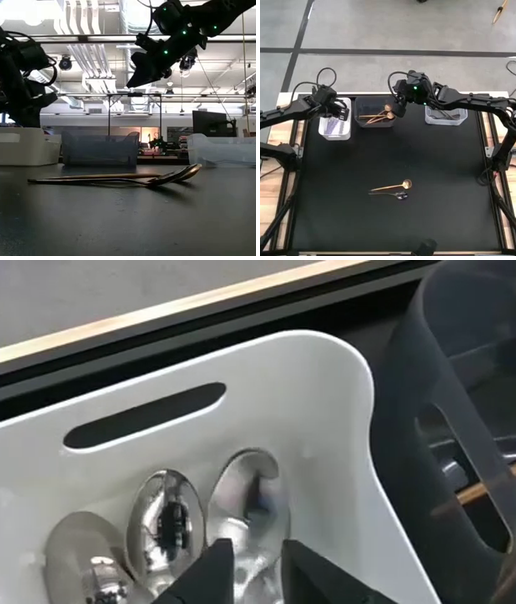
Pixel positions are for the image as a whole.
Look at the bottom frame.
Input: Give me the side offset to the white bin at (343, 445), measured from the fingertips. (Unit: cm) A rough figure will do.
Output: 3 cm right
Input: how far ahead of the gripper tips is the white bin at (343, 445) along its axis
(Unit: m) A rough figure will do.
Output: ~0.04 m
